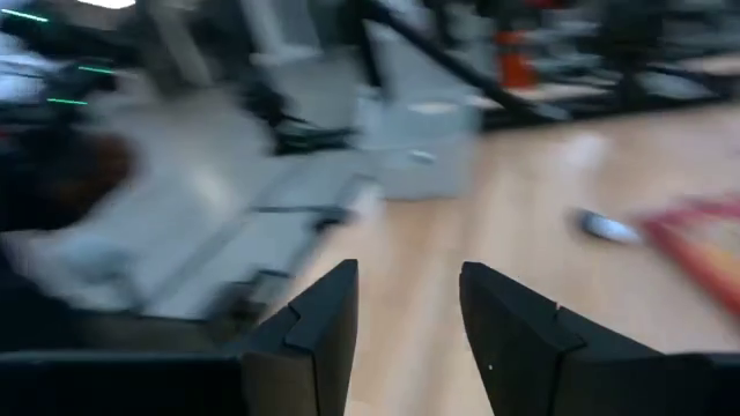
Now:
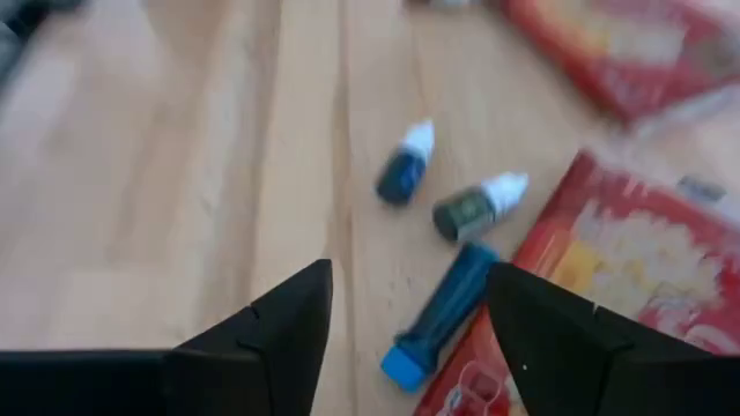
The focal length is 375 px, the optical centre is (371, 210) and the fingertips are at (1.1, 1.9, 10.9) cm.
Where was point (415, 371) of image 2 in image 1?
out of view
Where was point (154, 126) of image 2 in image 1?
[380, 306]
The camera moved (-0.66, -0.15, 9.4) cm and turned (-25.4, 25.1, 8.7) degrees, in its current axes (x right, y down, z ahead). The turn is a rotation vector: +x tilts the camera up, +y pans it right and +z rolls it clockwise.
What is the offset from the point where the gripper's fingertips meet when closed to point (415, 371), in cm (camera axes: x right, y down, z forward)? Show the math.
Same point in image 1: out of view, so can't triangulate
Estimated depth ≈ 14.0 cm
Right of the camera = (x − centre x) × depth ÷ focal length = (415 − 371) × 14.0 ÷ 375 = 1.6 cm
Down from the camera = (y − centre y) × depth ÷ focal length = (371 − 210) × 14.0 ÷ 375 = 6.0 cm
Offset = (right, down, depth) − fingertips = (1.6, 6.0, 14.0) − (1.1, 1.9, 10.9) = (0.5, 4.1, 3.1) cm
Is that point where the fingertips would close? no
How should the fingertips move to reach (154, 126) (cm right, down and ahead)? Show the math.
Same point in image 1: (380, 306)
Lens distortion: small
Without the rotation = (380, 306) rotated by (25.4, -25.1, -8.7) degrees = (208, 147)
Shift in x = 208 − 154 = 54 px
Pixels from centre = 208 − 371 = -163 px
Depth = (focal length × move right − pixels from centre × move ahead) ÷ shift = (375 × (-0.66) − (-163) × 9.4) ÷ 54 = (-247.5 − (-1532.2)) ÷ 54 = 1284.7 ÷ 54 = 23.8 cm
Right of the camera ≈ -14.0 cm
Down from the camera ≈ -5.4 cm
Offset = (right, down, depth) − fingertips = (-14.0, -5.4, 23.8) − (1.1, 1.9, 10.9) = (-15.1, -7.3, 12.9) cm
Is that point where the fingertips would close? no
